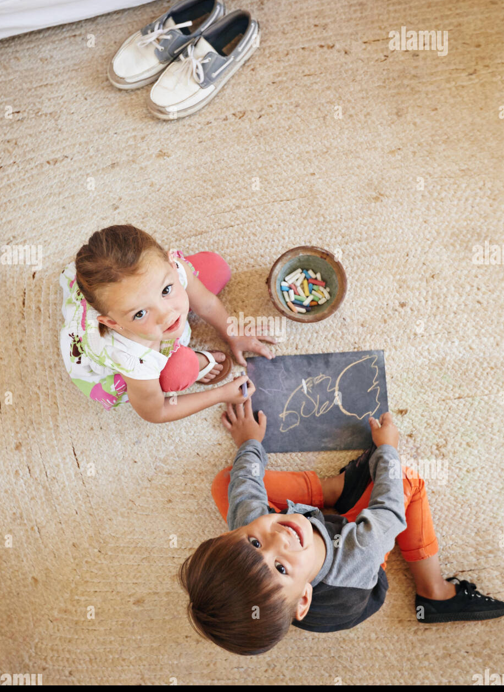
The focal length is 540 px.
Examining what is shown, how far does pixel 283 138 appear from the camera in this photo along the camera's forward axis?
116 cm

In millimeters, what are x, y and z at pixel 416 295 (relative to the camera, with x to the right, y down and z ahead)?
(338, -103, 1095)

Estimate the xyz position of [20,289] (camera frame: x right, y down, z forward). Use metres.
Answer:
(-0.51, -0.12, 1.17)

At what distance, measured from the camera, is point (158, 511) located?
42.8 inches

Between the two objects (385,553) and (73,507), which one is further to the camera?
(73,507)

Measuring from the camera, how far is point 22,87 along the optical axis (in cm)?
124

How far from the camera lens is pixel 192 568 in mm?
805

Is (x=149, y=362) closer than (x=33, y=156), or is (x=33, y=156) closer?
(x=149, y=362)

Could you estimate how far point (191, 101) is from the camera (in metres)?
1.16

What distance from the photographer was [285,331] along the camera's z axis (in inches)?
43.9

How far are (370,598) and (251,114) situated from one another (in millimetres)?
1003

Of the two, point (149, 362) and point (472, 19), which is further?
point (472, 19)

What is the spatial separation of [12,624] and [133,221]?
2.85ft

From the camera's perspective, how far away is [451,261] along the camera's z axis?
1.10 metres

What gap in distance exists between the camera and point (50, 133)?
4.01 ft

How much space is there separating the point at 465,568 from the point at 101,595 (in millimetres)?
723

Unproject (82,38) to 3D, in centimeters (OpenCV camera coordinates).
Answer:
(-39, -71, 125)

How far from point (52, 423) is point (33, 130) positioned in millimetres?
662

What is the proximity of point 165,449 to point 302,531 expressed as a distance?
385mm

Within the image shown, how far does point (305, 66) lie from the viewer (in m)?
1.18

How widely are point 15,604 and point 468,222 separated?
1207 millimetres
